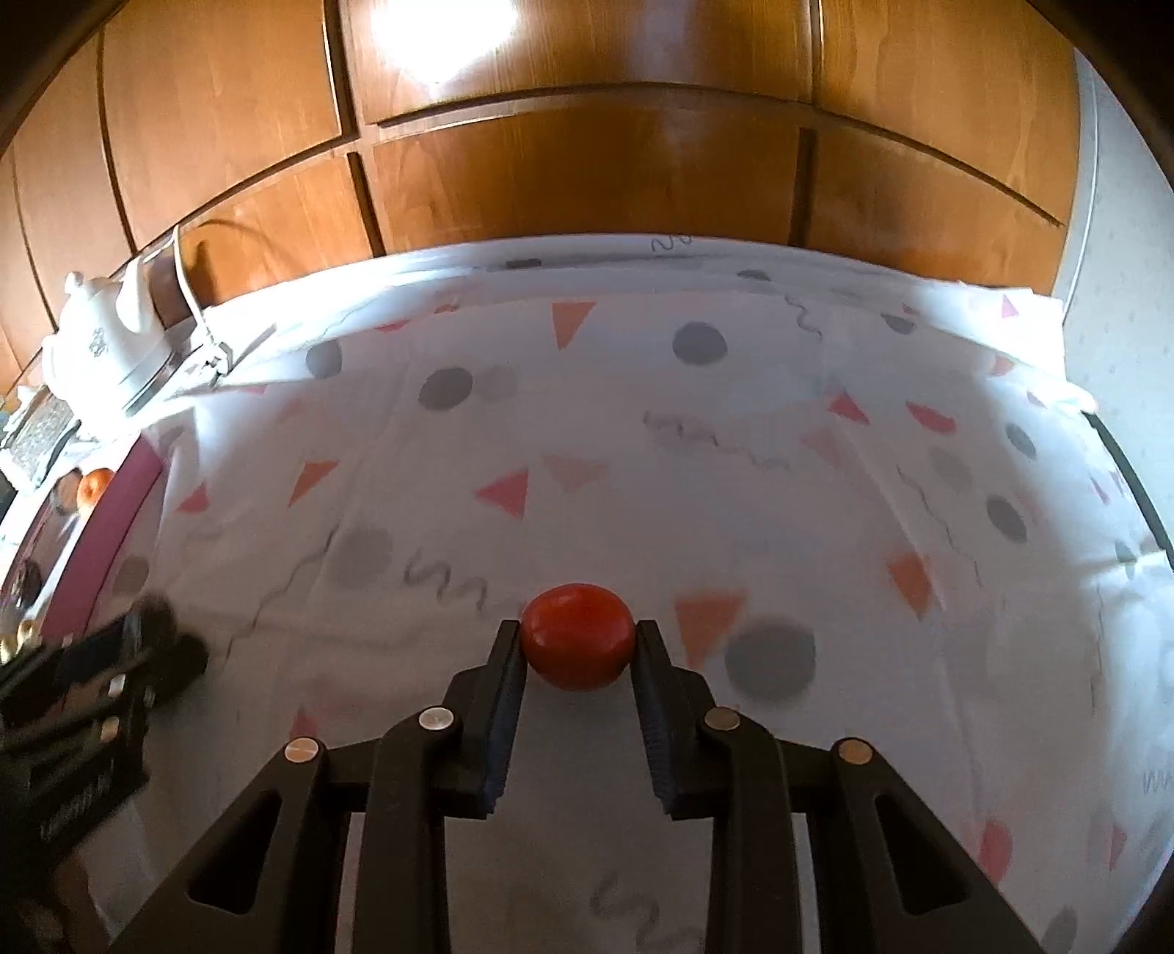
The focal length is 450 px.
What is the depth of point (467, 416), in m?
0.217
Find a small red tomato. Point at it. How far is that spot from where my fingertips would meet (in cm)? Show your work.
Where the fingertips would meet: at (580, 636), depth ≈ 12.9 cm
Small red tomato: at (580, 635), depth ≈ 10.6 cm
Forward = object depth - fingertip depth = 10.6 - 12.9 = -2.3 cm
Right of the fingertips ≈ 0.0 cm
Down from the fingertips ≈ -0.7 cm
Total distance = √(forward² + right² + down²) = √((-2.3)² + 0.0² + (-0.7)²) = 2.4 cm
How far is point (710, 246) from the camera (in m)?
0.310
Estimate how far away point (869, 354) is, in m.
0.211
